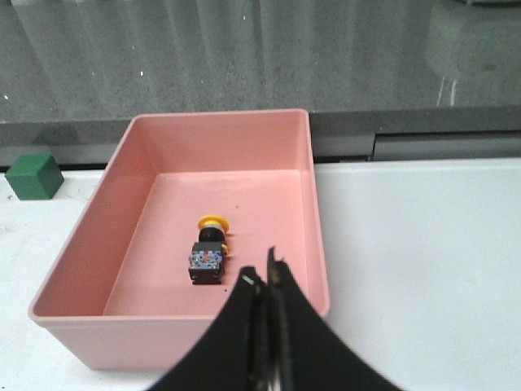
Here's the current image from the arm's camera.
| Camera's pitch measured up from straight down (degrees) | 48 |
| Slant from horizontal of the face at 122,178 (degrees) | 87 |
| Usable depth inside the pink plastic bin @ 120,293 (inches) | 4 |
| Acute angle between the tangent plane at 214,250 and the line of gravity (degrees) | 88 |
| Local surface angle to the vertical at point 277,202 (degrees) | 89 |
